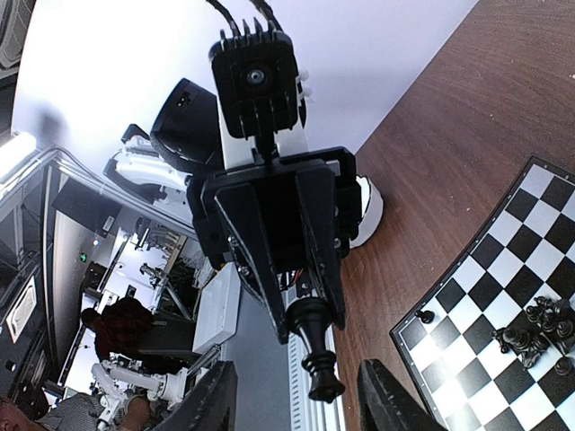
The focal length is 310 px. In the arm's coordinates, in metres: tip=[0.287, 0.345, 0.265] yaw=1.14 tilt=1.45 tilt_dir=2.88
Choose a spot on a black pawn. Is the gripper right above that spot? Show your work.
Black pawn: at (426, 316)
Going straight down, the gripper lands at: (521, 406)
Offset right in the image ≈ -0.058 m
Offset up in the image ≈ 0.141 m
Image right, in the arm's axes = (cos(yaw), sin(yaw)) = (cos(1.14), sin(1.14)) = (0.418, 0.909)
Image up, in the arm's axes = (-sin(yaw), cos(yaw)) = (-0.909, 0.418)
Move = offset right · image right + offset up · image up = -0.058 · (0.418, 0.909) + 0.141 · (-0.909, 0.418) = (-0.152, 0.006) m
New position = tip + move = (0.287, 0.345) + (-0.152, 0.006) = (0.135, 0.351) m
Distance to move = √((-0.152)² + 0.006²) = 0.152 m
Lined up (within 0.02 m)? 0.152 ≥ 0.02, so no
